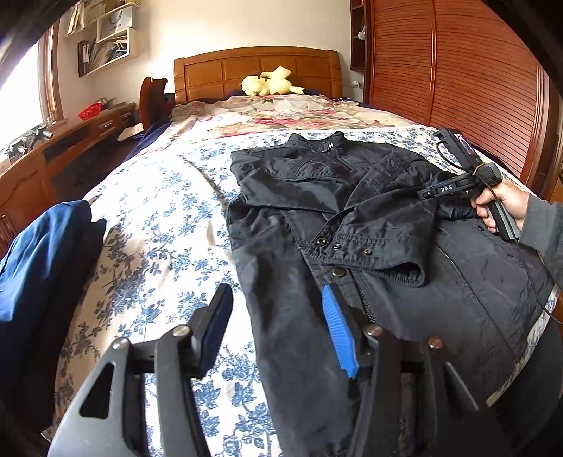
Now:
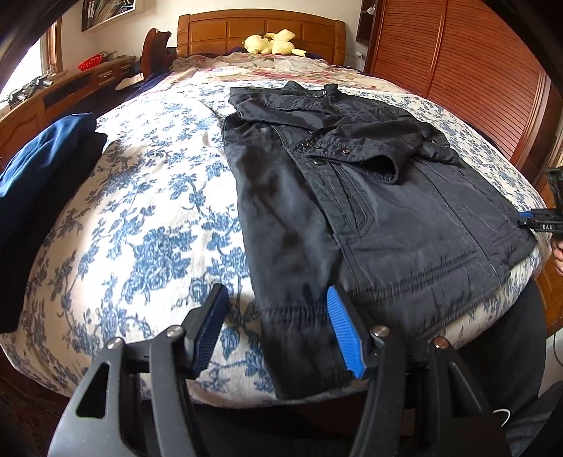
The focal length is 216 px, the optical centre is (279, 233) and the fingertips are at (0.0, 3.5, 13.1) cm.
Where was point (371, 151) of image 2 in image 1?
[396, 253]
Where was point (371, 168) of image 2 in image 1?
[394, 270]
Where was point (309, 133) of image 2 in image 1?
[324, 220]
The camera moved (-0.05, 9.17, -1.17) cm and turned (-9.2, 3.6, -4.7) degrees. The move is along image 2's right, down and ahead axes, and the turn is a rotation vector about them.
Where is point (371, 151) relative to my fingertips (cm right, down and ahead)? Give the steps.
In image 1: (396, 253)
Lens distortion: too large to triangulate
Depth ≈ 21.8 cm
Right of the camera ≈ 10.6 cm
Down from the camera ≈ -9.4 cm
From the fingertips = (right, down, depth) − fingertips = (10.6, -9.4, 21.8) − (0.0, 3.5, 13.1) = (10.6, -12.9, 8.7) cm
Between the fingers? no
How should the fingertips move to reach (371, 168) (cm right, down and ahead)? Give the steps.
In image 1: (394, 270)
Lens distortion: too large to triangulate
Depth ≈ 23.2 cm
Right of the camera ≈ 10.9 cm
Down from the camera ≈ -7.7 cm
From the fingertips = (right, down, depth) − fingertips = (10.9, -7.7, 23.2) − (0.0, 3.5, 13.1) = (10.9, -11.2, 10.1) cm
Between the fingers? no
